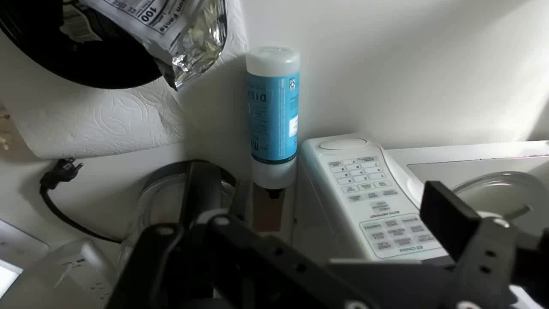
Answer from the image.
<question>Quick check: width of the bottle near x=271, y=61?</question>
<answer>6.0 centimeters</answer>
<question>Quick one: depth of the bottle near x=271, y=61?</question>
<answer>34.2 centimeters</answer>
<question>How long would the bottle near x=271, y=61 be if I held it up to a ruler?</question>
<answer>19.8 centimeters</answer>
